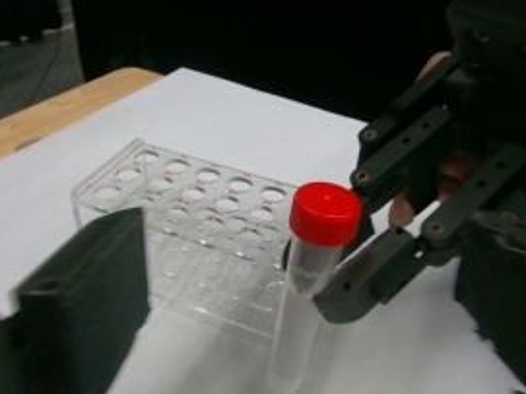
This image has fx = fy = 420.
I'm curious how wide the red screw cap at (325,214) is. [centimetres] 2.0 centimetres
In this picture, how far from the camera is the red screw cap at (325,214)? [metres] 0.124 metres
